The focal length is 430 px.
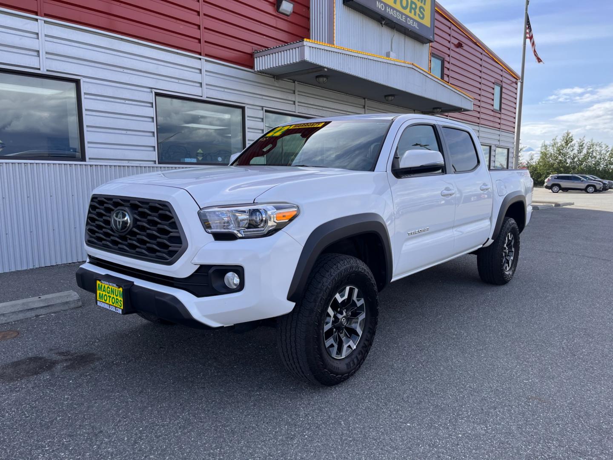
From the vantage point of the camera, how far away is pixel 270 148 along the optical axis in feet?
13.5

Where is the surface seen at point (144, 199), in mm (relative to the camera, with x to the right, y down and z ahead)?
(-965, -178, 2578)

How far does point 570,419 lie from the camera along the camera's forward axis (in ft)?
8.10

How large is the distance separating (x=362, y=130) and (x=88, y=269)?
236 cm

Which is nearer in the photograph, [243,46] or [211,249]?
[211,249]

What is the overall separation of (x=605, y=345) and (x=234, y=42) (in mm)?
7354

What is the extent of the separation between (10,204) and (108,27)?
9.53 feet

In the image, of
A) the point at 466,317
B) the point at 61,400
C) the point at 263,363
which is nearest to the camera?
the point at 61,400

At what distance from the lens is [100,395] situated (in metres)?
2.73

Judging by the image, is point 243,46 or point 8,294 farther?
point 243,46

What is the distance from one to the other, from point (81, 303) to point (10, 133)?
2.87 m

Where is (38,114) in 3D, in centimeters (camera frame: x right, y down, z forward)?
(-365, -158, 592)

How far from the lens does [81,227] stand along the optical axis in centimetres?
635

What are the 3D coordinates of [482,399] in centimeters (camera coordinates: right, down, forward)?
(109, 105, 268)

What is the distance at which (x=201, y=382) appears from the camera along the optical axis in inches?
114

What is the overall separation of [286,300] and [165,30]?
6.28 meters

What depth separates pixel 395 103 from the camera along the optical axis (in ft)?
39.8

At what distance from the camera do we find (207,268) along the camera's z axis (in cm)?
237

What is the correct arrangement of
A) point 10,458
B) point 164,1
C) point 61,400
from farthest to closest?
point 164,1
point 61,400
point 10,458

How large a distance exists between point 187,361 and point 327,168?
178 centimetres

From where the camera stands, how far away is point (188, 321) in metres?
2.36

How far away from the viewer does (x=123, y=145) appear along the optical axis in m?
6.77
